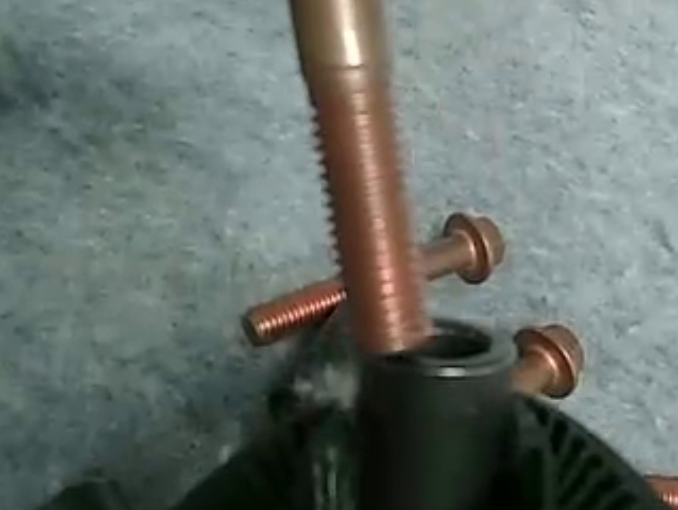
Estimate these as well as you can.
Of the black sleeve @ [421, 500] and the point at [13, 81], the more remote from the camera is the point at [13, 81].
Relative to the camera, the point at [424, 217] is deeper than the bolt @ [356, 147] by 6.3in.
The camera's distance to the point at [298, 508] comes out to 4.1in.
From where the picture was taken, the point at [447, 154] is about 12.0in away.
The estimated depth of the point at [181, 143] from the camera is 10.9in.
